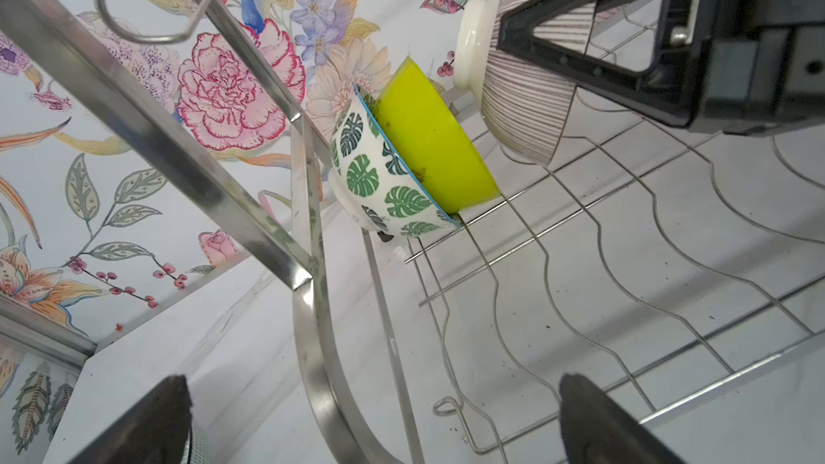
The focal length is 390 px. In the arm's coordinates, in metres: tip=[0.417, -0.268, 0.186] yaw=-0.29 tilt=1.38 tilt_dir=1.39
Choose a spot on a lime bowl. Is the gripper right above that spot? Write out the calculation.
Lime bowl: at (432, 145)
Going straight down, the gripper lands: below the image
Error right in the image ~ 0.018 m
Error up in the image ~ 0.147 m
Image right, in the arm's axes = (cos(yaw), sin(yaw)) = (cos(-0.29), sin(-0.29)) = (0.958, -0.286)
Image up, in the arm's axes = (-sin(yaw), cos(yaw)) = (0.286, 0.958)
Move = error right * image right + error up * image up = 0.018 * (0.958, -0.286) + 0.147 * (0.286, 0.958) = (0.059, 0.136) m
Target = tip + move = (0.417, -0.268) + (0.059, 0.136) = (0.476, -0.132) m
Length of the move = sqrt(0.059**2 + 0.136**2) = 0.148 m
Lined up (within 0.02 m)? 0.148 >= 0.02, so no
